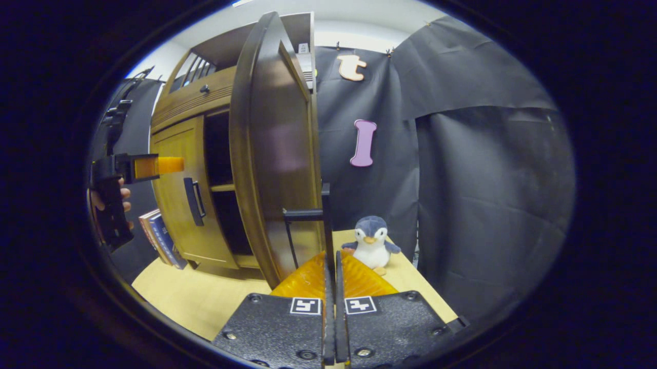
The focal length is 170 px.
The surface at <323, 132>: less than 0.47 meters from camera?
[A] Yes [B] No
B
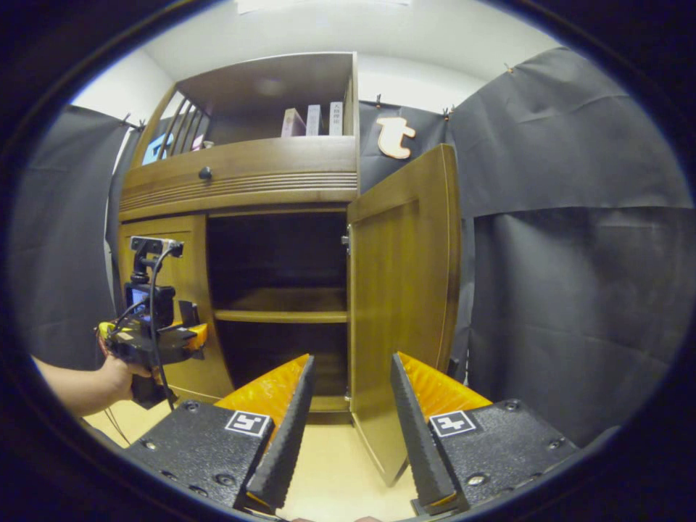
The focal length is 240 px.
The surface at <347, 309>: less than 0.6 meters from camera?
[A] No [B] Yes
B
